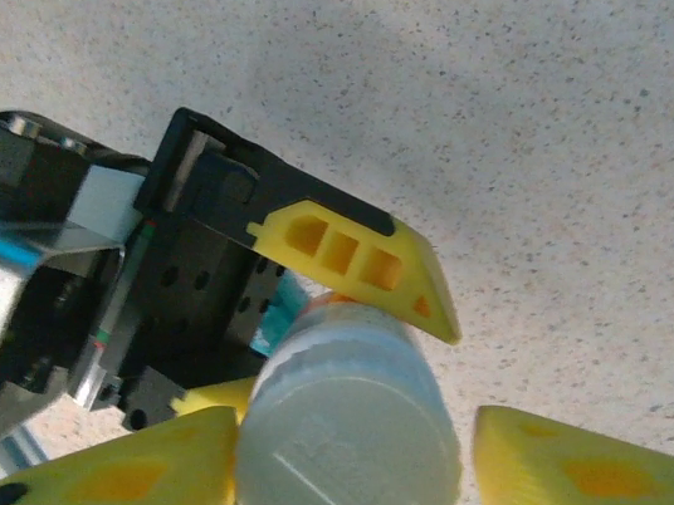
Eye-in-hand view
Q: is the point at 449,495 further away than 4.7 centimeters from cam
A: yes
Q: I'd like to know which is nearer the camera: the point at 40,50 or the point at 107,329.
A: the point at 107,329
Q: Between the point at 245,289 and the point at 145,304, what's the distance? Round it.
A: 4 centimeters
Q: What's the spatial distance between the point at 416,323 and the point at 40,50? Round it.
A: 43 centimeters
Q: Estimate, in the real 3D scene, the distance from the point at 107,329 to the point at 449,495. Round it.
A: 11 centimeters
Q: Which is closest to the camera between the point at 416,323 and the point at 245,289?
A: the point at 416,323
